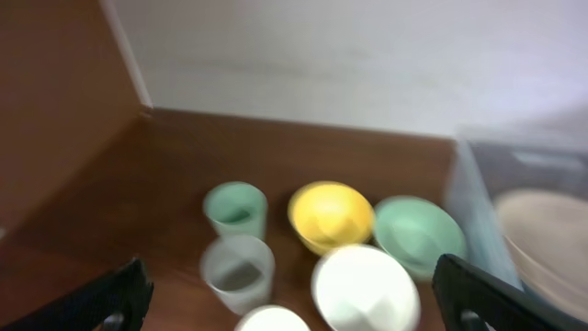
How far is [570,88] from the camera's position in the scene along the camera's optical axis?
528 mm

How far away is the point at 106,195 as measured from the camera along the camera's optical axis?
21.55 inches

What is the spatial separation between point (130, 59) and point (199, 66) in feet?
0.550

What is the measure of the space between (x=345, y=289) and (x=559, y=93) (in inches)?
20.74

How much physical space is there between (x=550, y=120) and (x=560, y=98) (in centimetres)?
4.7

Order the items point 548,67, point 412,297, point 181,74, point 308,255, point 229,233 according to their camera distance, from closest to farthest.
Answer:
point 412,297 < point 229,233 < point 308,255 < point 548,67 < point 181,74

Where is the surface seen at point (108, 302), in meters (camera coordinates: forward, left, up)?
(0.074, 0.047, -0.034)

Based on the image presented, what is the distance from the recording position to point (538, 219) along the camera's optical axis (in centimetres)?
44.7

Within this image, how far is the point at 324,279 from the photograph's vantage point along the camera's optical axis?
1.239 feet

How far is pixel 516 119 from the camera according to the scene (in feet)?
1.927

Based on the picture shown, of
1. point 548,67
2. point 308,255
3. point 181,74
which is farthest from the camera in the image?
point 181,74

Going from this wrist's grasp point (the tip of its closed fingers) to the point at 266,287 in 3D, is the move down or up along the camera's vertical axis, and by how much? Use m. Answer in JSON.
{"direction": "down", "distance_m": 0.104}

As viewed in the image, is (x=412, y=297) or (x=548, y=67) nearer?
(x=412, y=297)

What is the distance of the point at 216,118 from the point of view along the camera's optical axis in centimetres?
73.4

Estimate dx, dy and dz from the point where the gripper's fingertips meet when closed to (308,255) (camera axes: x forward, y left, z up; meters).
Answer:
(0.348, -0.019, -0.098)

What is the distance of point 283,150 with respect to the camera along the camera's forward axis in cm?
63.0

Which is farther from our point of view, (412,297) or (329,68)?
(329,68)

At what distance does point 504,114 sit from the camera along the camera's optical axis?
1.917ft

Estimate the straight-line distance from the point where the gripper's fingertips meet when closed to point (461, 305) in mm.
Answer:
49

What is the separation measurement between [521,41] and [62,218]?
33.06 inches

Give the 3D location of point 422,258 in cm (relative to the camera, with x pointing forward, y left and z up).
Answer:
(43.1, -18.4, -13.4)

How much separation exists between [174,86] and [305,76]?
1.073 feet

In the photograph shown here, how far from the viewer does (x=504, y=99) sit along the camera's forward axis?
22.28 inches

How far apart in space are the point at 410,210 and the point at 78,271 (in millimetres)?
505

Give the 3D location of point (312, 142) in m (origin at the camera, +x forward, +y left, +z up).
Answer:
(0.647, -0.037, 0.050)

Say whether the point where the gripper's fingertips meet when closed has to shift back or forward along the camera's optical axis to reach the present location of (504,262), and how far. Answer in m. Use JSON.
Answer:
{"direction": "forward", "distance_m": 0.200}

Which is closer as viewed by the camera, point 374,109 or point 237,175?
point 237,175
